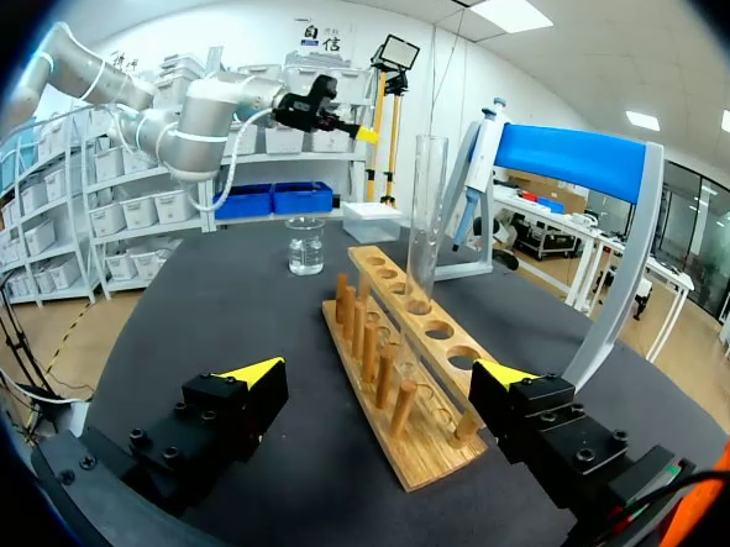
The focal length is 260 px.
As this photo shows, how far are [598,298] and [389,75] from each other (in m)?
2.937

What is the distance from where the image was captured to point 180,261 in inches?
17.68

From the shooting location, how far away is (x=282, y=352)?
26.0 cm

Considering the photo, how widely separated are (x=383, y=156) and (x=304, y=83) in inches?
42.71

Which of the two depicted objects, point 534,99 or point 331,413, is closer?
point 331,413

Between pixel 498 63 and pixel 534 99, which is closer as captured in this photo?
pixel 498 63

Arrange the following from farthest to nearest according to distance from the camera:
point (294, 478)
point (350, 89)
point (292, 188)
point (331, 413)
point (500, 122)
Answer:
point (292, 188) → point (350, 89) → point (500, 122) → point (331, 413) → point (294, 478)

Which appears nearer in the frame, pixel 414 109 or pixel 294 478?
pixel 294 478

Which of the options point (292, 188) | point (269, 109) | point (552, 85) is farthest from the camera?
point (552, 85)

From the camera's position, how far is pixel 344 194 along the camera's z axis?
2358 millimetres

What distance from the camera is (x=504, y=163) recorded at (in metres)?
0.289

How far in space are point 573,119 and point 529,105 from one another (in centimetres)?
155.8

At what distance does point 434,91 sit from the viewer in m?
2.169

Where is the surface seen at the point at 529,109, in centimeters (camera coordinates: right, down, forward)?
(229.2, -234.6, 259.9)

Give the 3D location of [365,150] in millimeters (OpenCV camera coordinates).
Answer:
(-11, -1094, 2133)

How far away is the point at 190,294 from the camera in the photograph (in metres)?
0.343

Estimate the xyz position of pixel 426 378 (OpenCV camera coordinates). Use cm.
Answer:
(5.5, 9.5, 21.7)

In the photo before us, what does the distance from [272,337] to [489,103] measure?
3440mm

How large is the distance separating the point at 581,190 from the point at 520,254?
9.743ft

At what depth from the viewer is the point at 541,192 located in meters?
2.523

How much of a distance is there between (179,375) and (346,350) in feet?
0.601

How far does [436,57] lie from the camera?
1.983 metres

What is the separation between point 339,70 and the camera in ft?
4.652
